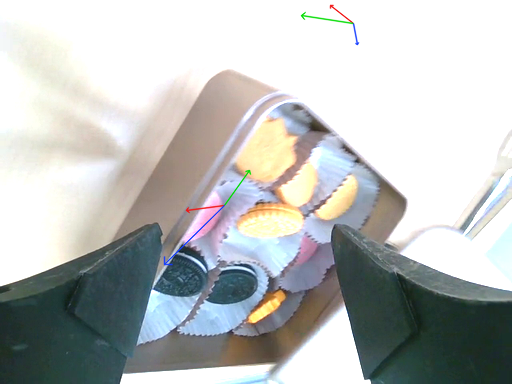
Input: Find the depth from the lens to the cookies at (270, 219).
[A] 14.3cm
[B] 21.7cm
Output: B
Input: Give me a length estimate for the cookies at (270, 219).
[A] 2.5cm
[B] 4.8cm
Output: B
